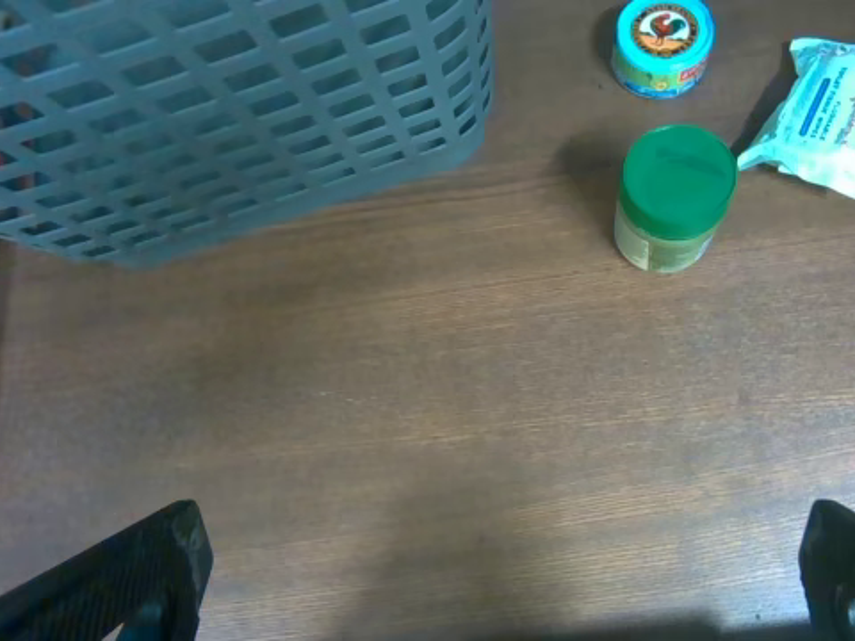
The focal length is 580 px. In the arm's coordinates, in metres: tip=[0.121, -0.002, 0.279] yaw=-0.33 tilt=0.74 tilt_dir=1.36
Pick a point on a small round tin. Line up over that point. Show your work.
Small round tin: at (665, 29)
Going straight down, the gripper lands at: (556, 507)
Error right in the picture ≈ 0.090 m
Error up in the picture ≈ 0.340 m
Picture right, in the arm's axes = (cos(yaw), sin(yaw)) = (cos(-0.33), sin(-0.33)) = (0.946, -0.324)
Picture up, in the arm's axes = (-sin(yaw), cos(yaw)) = (0.324, 0.946)
Move = error right × picture right + error up × picture up = 0.090 × (0.946, -0.324) + 0.340 × (0.324, 0.946) = (0.195, 0.292) m
Target = tip + move = (0.121, -0.002) + (0.195, 0.292) = (0.316, 0.290) m
Length of the move = √(0.195² + 0.292²) = 0.351 m
Lined up before moving (within 0.02 m)? 0.351 ≥ 0.02, so no
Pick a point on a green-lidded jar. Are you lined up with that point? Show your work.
Green-lidded jar: at (681, 171)
Going straight down, the gripper lands at: (556, 507)
Error right in the picture ≈ 0.079 m
Error up in the picture ≈ 0.189 m
Picture right, in the arm's axes = (cos(yaw), sin(yaw)) = (cos(-0.33), sin(-0.33)) = (0.946, -0.324)
Picture up, in the arm's axes = (-sin(yaw), cos(yaw)) = (0.324, 0.946)
Move = error right × picture right + error up × picture up = 0.079 × (0.946, -0.324) + 0.189 × (0.324, 0.946) = (0.136, 0.153) m
Target = tip + move = (0.121, -0.002) + (0.136, 0.153) = (0.257, 0.151) m
Length of the move = √(0.136² + 0.153²) = 0.205 m
Lined up (within 0.02 m)? 0.205 ≥ 0.02, so no
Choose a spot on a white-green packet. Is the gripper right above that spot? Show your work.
White-green packet: at (852, 73)
Going straight down, the gripper lands at: (556, 507)
Error right in the picture ≈ 0.214 m
Error up in the picture ≈ 0.290 m
Picture right, in the arm's axes = (cos(yaw), sin(yaw)) = (cos(-0.33), sin(-0.33)) = (0.946, -0.324)
Picture up, in the arm's axes = (-sin(yaw), cos(yaw)) = (0.324, 0.946)
Move = error right × picture right + error up × picture up = 0.214 × (0.946, -0.324) + 0.290 × (0.324, 0.946) = (0.296, 0.205) m
Target = tip + move = (0.121, -0.002) + (0.296, 0.205) = (0.417, 0.203) m
Length of the move = √(0.296² + 0.205²) = 0.360 m
Lined up (within 0.02 m)? 0.360 ≥ 0.02, so no
